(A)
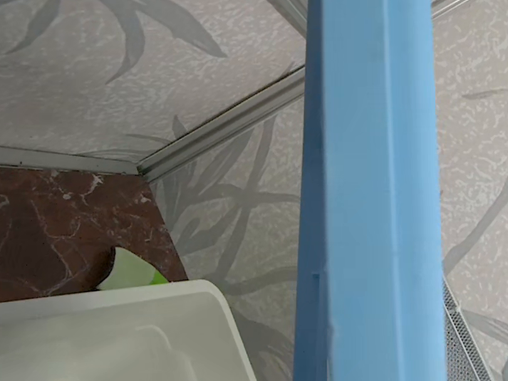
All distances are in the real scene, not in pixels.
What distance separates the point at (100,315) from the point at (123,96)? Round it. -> 14 inches
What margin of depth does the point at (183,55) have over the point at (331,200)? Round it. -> 24 inches
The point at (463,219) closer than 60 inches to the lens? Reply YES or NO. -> YES
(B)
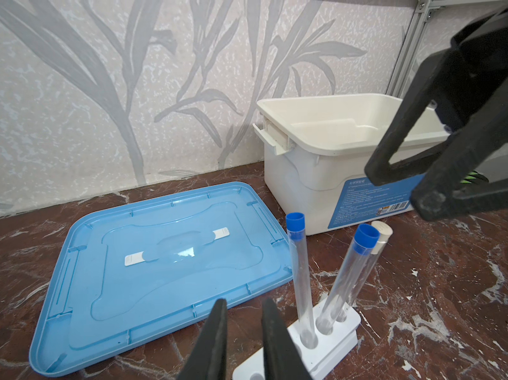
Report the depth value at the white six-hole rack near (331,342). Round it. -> 8 inches
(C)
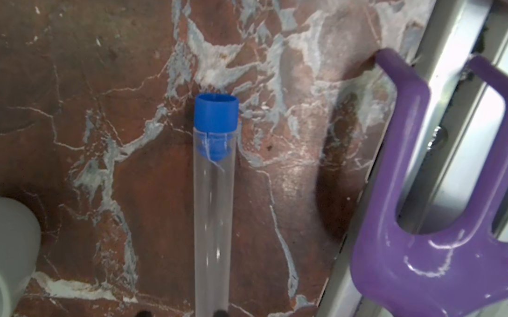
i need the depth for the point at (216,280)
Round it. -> 5 inches
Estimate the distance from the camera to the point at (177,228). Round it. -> 5 inches
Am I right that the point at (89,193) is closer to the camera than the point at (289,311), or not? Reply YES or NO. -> YES
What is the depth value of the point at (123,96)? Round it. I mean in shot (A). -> 28 inches
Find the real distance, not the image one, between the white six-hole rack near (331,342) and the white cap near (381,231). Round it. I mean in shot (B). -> 5 inches
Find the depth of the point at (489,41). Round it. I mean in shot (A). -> 28 inches
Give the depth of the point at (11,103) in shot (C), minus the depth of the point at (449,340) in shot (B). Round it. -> -6 inches
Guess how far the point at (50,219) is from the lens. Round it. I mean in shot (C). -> 5 inches
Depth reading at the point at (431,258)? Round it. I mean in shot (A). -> 2 inches
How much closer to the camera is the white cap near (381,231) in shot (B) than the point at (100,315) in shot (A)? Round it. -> 11 inches
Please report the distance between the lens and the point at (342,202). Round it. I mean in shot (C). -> 5 inches
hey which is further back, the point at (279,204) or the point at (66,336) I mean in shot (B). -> the point at (279,204)
